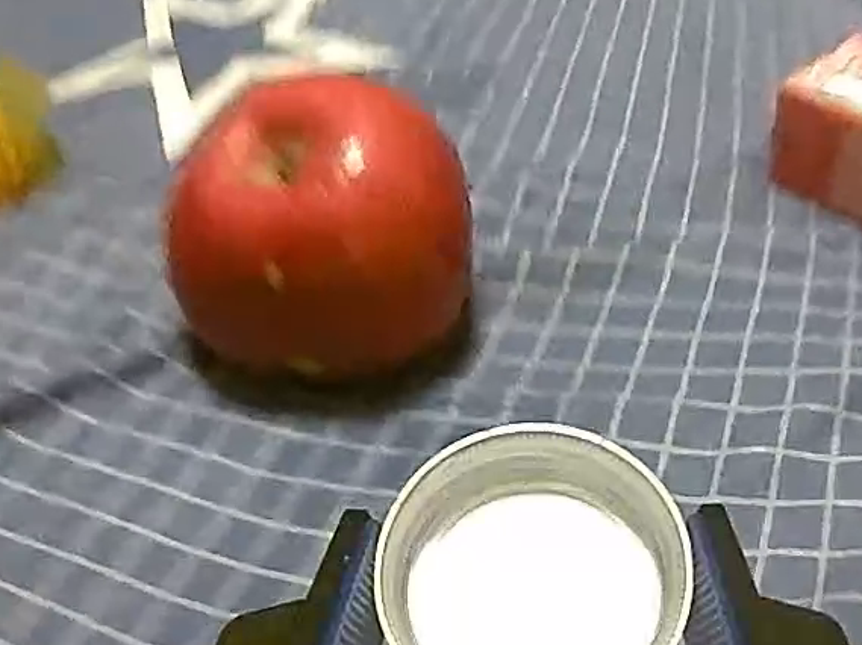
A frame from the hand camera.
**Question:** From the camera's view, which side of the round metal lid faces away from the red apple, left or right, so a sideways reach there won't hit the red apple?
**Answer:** right

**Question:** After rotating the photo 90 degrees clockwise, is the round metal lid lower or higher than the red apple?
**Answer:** lower

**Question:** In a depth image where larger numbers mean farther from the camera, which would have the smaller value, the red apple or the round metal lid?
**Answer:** the round metal lid

